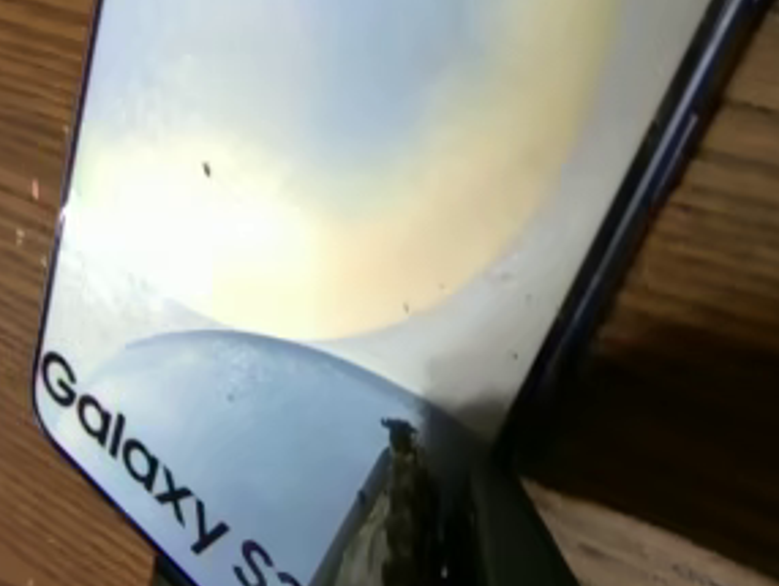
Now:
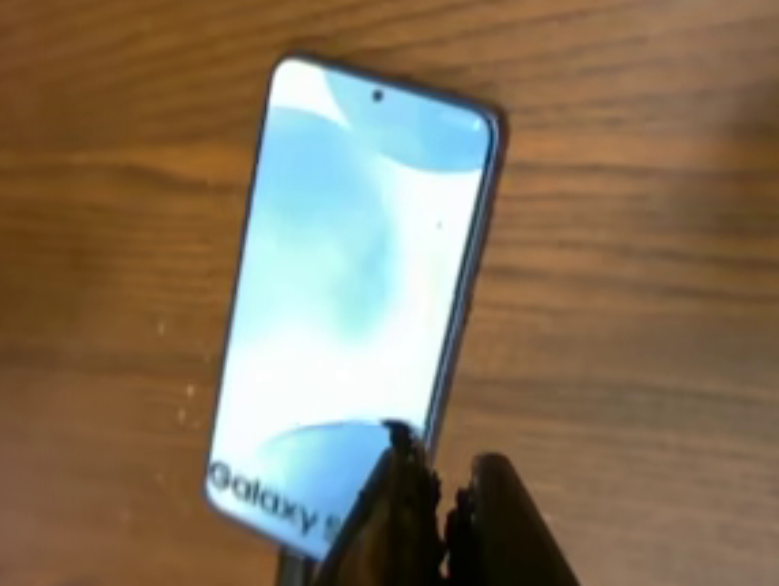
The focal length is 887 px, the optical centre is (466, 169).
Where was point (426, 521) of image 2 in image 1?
on the gripper
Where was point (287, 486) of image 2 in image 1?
[174, 448]
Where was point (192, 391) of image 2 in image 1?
[37, 191]
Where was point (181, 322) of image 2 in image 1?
[25, 42]
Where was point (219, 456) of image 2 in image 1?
[57, 341]
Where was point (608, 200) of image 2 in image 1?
out of view
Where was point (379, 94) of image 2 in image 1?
out of view
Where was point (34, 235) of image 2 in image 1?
out of view
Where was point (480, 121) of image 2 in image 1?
out of view
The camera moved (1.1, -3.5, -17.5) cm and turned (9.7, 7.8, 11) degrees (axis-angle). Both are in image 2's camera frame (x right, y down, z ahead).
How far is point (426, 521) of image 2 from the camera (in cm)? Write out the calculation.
In image 1: it moves with the camera, so can't triangulate
Depth: about 7.5 cm
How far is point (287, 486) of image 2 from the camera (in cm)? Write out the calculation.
In image 1: (174, 448)
Lens distortion: small
Without the rotation = (174, 448) rotated by (-9.7, -7.8, -11) degrees = (87, 717)
Shift in y = 717 - 486 = 231 px
Pixels from centre = 717 - 169 = 548 px
Depth = (focal length * move down - pixels from centre * move ahead) / shift = (887 * (-3.5) - 548 * (-17.5)) / 231 = (-3104.5 - (-9590)) / 231 = 6485.5 / 231 = 28.1 cm
